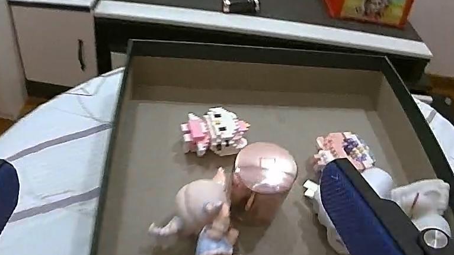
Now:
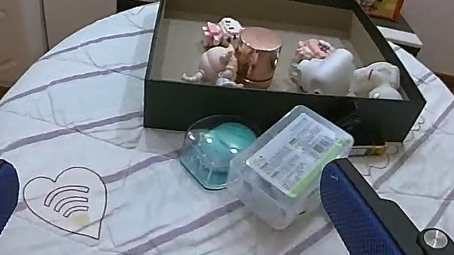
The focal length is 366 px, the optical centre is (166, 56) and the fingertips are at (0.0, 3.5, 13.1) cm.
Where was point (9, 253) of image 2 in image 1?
out of view
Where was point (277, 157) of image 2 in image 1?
out of view
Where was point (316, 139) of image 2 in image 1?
out of view
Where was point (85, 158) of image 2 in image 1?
out of view
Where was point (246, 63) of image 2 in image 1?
[243, 197]
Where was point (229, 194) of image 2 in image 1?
out of view
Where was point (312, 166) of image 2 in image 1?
out of view
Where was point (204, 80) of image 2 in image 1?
[181, 236]
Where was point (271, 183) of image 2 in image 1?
out of view
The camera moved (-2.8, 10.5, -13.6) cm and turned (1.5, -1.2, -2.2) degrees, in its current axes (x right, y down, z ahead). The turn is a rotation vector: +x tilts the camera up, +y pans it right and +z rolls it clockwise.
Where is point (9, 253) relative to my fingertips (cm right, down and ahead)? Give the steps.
Match in image 1: out of view, so can't triangulate
Depth ≈ 21.3 cm
Right of the camera ≈ -11.0 cm
Down from the camera ≈ 13.9 cm
Offset = (right, down, depth) - fingertips = (-11.0, 13.9, 21.3) - (0.0, 3.5, 13.1) = (-11.0, 10.4, 8.2) cm
Between the fingers? no
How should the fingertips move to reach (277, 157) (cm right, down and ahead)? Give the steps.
Match in image 1: out of view, so can't triangulate
Depth ≈ 24.1 cm
Right of the camera ≈ 7.8 cm
Down from the camera ≈ 7.1 cm
Offset = (right, down, depth) - fingertips = (7.8, 7.1, 24.1) - (0.0, 3.5, 13.1) = (7.8, 3.6, 11.0) cm
Between the fingers? no
